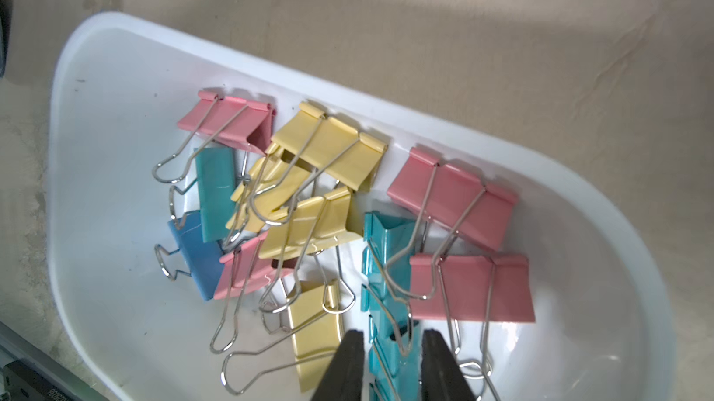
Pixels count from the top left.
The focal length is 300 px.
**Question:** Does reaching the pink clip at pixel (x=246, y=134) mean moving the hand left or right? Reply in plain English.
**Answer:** Going by the photo, left.

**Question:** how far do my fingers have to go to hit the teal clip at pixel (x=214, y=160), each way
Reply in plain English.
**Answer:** About 10.5 centimetres left, 2.1 centimetres up and 9.6 centimetres forward.

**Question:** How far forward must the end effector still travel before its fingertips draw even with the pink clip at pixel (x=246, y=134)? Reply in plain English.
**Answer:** About 8.9 centimetres along the axis.

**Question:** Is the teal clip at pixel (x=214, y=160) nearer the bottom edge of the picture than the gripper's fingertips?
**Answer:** No.

